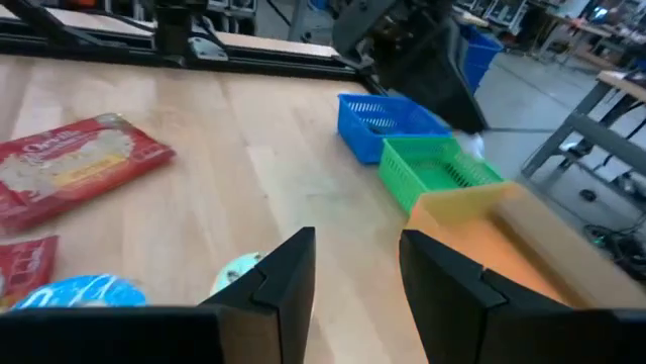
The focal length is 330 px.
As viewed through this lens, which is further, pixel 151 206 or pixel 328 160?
pixel 328 160

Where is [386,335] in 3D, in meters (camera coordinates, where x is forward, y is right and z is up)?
(0.285, 0.054, -0.133)

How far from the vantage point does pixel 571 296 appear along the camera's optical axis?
0.365 m

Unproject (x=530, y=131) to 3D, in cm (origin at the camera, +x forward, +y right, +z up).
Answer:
(314.1, 199.2, 49.9)

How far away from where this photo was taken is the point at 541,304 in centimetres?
5.8

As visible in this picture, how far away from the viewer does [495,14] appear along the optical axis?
523.9 centimetres

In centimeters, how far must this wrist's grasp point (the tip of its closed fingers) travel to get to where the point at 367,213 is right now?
29.0

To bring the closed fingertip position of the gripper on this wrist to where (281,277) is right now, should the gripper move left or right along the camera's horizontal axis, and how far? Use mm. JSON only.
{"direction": "left", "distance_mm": 20}

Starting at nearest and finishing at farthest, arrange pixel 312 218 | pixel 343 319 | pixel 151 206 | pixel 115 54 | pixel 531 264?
pixel 343 319 → pixel 151 206 → pixel 312 218 → pixel 531 264 → pixel 115 54

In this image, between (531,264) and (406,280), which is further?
(531,264)

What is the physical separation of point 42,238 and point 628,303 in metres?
0.535

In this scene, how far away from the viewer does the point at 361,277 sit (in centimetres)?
32.3

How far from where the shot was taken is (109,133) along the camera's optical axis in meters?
0.344

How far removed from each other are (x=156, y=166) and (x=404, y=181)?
28.3 centimetres

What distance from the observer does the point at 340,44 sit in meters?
0.185

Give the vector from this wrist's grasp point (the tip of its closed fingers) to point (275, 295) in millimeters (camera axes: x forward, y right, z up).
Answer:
(-47, -20, -3)

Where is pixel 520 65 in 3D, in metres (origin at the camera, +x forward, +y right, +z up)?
(5.092, 3.075, 1.858)

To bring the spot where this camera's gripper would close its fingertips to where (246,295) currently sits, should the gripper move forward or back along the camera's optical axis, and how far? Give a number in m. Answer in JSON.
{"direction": "back", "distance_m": 0.047}

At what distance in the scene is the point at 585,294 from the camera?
35.3cm

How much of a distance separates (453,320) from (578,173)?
3431 mm

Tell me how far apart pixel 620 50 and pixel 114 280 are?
6.420m

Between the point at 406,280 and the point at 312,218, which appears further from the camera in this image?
the point at 312,218

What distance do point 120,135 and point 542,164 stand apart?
2836 millimetres

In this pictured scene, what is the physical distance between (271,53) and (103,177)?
41.9 cm

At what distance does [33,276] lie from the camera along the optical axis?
0.226 meters

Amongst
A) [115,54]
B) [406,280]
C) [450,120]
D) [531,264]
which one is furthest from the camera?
[115,54]

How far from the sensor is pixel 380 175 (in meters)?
0.453
